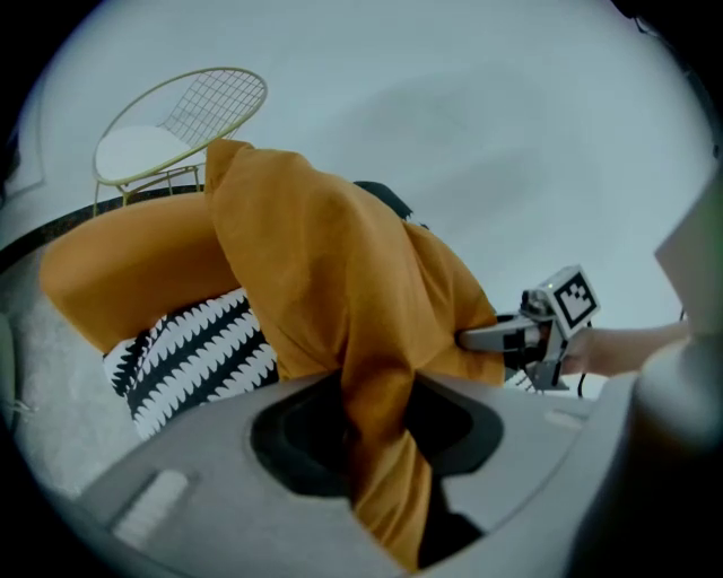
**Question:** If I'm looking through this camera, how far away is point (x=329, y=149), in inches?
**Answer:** Estimated at 19.2 inches.

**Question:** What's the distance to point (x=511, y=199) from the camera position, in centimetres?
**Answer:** Maybe 38.3 centimetres.

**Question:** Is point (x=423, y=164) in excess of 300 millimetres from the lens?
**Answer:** Yes.

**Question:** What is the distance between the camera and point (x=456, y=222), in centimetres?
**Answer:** It's roughly 47.4 centimetres from the lens.

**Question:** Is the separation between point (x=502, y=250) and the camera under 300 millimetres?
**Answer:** No.

